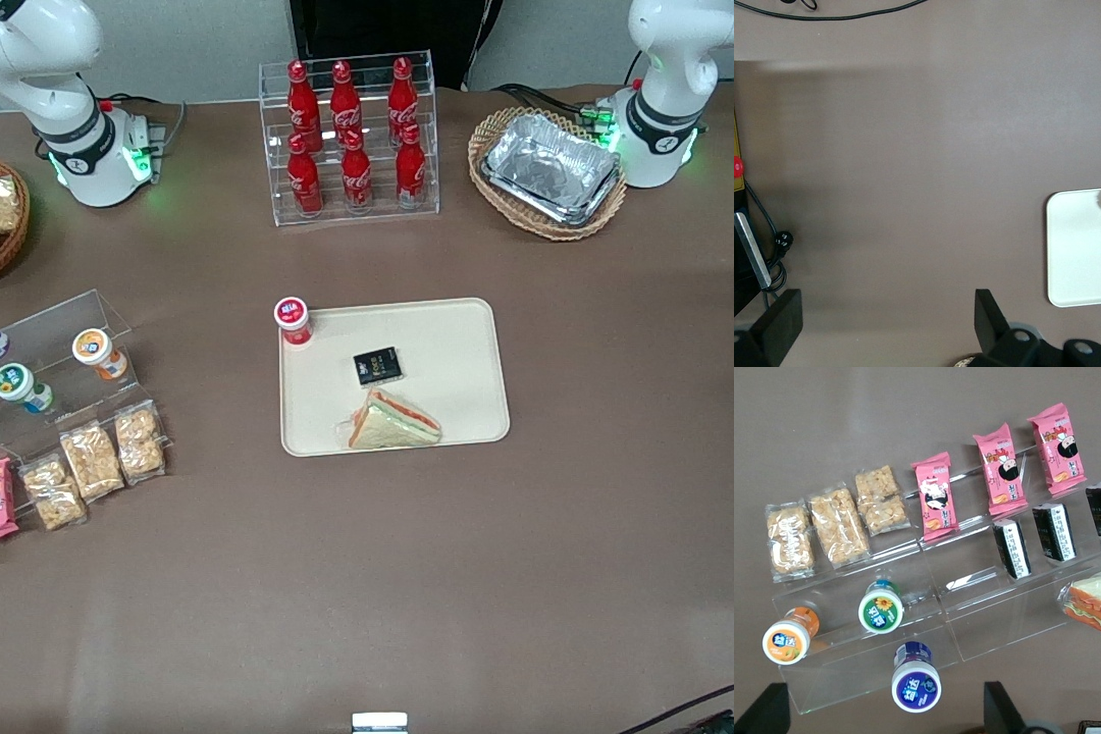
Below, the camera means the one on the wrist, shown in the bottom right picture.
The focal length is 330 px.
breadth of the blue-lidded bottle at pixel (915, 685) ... 52 millimetres
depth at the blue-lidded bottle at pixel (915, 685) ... 363 millimetres
